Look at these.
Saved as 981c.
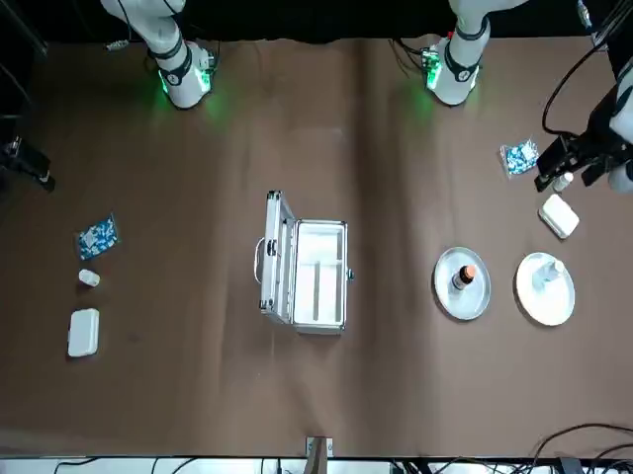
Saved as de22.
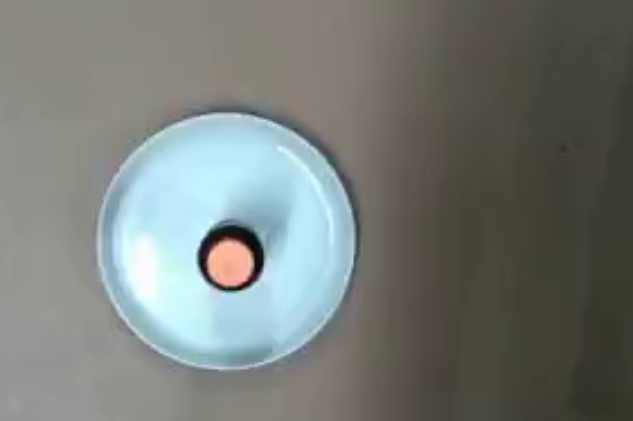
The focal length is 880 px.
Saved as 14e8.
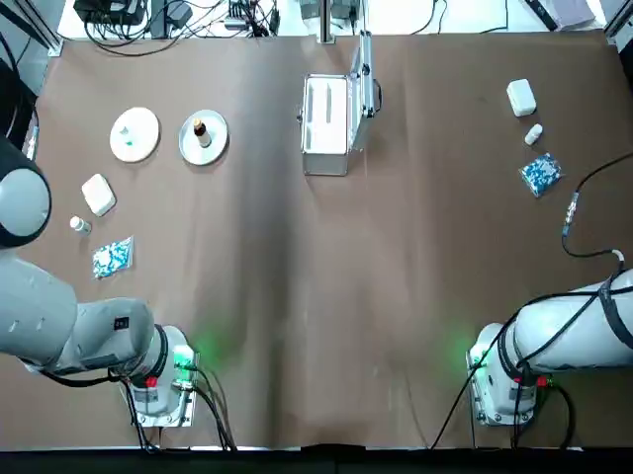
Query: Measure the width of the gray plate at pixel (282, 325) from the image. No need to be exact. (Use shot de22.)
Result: 7 inches
